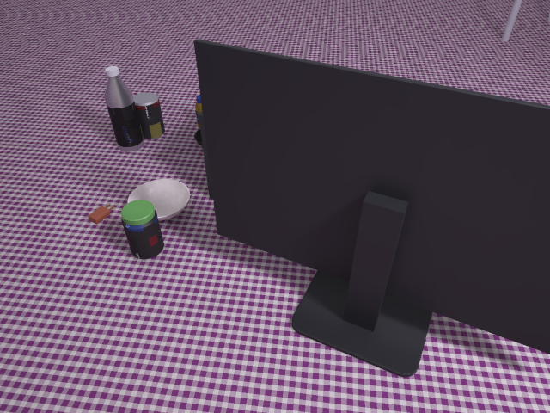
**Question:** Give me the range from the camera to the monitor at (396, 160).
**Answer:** approximately 55.1 cm

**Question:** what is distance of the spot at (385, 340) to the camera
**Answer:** approximately 72.7 cm

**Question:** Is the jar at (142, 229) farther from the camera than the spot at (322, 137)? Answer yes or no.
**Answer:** yes

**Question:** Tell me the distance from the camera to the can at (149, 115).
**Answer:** approximately 117.0 cm

